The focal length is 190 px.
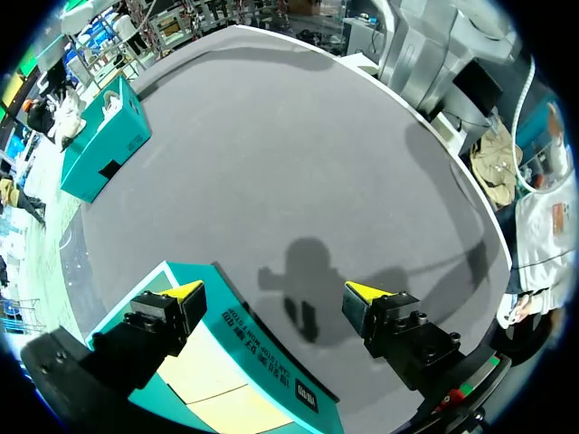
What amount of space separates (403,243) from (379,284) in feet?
0.291

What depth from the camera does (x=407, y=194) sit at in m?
0.329

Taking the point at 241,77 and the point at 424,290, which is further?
the point at 241,77

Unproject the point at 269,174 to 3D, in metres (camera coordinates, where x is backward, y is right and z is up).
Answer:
(-0.351, -0.027, 0.078)

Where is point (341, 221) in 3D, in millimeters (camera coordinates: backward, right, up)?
(-322, 100, -8)

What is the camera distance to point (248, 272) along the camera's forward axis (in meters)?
0.307

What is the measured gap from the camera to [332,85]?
1.369 feet

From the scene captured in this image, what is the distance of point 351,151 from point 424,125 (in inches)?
11.13

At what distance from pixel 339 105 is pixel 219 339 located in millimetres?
503

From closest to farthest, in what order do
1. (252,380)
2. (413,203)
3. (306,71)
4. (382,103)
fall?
(252,380) → (413,203) → (382,103) → (306,71)

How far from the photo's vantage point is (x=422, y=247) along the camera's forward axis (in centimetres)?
30.0

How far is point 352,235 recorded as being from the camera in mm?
315

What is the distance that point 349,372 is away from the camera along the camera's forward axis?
0.248 meters

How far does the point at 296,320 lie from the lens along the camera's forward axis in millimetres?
282

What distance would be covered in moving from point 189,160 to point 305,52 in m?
0.532

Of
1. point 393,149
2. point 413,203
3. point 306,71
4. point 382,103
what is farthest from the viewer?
point 306,71

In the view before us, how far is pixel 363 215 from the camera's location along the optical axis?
0.323 meters

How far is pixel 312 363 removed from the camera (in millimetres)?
259

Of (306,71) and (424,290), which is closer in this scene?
(424,290)

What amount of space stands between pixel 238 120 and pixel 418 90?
73.7 cm

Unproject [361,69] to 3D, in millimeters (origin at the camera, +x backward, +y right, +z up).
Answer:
(-734, 416, 789)

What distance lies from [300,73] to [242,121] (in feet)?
0.804

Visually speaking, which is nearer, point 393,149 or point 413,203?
point 413,203
